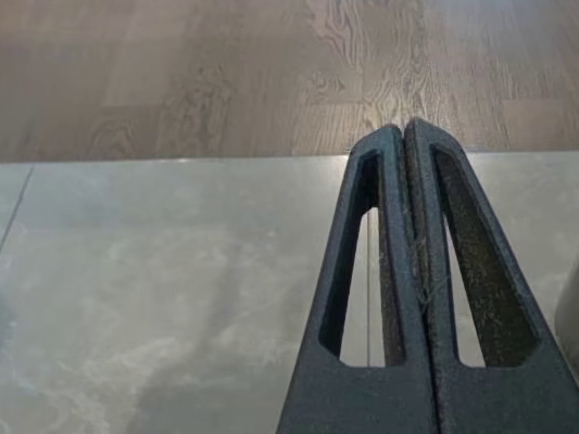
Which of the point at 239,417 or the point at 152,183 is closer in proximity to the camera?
the point at 239,417

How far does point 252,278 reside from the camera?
0.996 meters

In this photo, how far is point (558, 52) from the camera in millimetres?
1199

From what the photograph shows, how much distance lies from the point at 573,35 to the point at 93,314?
943 millimetres

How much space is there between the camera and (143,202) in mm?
1098

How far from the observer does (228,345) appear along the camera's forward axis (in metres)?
0.940

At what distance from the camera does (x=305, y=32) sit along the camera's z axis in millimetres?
1300

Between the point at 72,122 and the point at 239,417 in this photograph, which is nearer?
the point at 239,417

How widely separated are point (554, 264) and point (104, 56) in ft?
2.875

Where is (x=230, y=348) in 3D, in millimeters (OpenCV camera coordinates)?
(-72, 173, 937)

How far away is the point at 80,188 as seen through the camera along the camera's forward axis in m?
1.129

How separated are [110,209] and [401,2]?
678 millimetres

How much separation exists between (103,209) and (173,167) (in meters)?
0.125

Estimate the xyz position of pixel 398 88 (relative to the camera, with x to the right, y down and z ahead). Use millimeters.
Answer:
(192, -221, 1185)

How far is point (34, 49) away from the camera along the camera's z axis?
134.2 centimetres

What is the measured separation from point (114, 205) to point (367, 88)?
461mm

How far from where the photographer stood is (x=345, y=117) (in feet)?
3.803

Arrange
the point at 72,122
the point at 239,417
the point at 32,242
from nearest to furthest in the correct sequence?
the point at 239,417
the point at 32,242
the point at 72,122

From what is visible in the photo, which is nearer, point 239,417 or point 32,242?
point 239,417

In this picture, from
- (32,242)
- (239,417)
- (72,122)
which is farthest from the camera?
(72,122)

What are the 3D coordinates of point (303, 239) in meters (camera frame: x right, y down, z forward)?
(0.025, 0.033, 1.022)

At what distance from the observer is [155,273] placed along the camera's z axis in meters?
1.018

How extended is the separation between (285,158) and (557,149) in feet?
1.422
